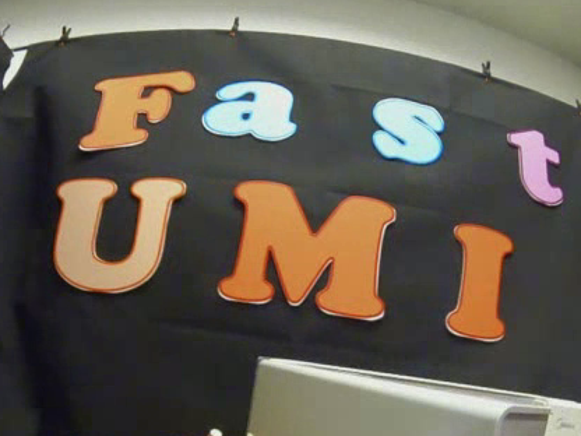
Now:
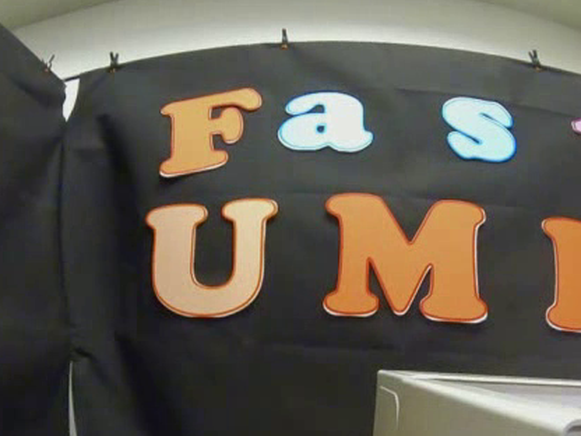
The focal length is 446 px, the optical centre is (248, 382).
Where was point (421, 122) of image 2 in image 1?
[349, 118]
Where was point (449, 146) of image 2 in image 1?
[372, 144]
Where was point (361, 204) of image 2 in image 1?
[269, 193]
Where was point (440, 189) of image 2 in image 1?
[355, 185]
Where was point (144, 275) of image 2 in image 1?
[47, 247]
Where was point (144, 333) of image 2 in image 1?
[41, 304]
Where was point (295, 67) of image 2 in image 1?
[237, 55]
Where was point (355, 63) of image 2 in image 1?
[298, 56]
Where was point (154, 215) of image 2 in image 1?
[65, 188]
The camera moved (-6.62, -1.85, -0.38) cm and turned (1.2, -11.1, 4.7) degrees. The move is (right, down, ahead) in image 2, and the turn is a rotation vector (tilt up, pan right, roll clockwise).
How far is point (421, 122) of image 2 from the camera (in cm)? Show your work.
Same point in image 1: (349, 118)
Lens distortion: too large to triangulate
Estimated depth ≈ 88.9 cm
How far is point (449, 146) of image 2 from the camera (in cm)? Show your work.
Same point in image 1: (372, 144)
Lens distortion: too large to triangulate
Estimated depth ≈ 87.4 cm
